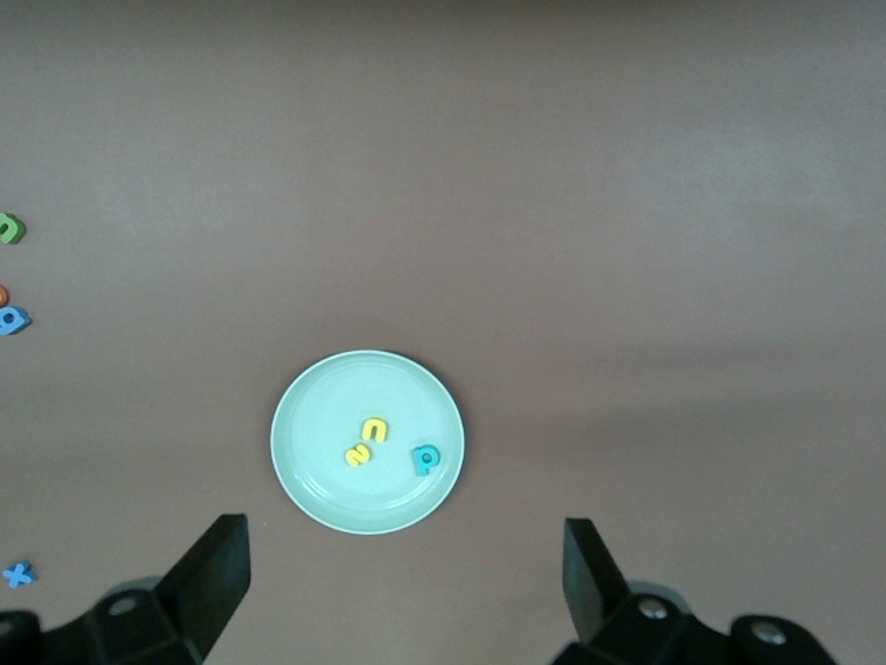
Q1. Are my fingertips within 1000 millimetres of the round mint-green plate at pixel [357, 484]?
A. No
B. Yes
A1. B. Yes

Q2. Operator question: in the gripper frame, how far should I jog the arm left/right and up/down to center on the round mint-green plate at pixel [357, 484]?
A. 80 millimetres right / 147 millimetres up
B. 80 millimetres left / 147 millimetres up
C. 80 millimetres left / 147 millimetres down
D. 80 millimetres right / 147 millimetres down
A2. C. 80 millimetres left / 147 millimetres down

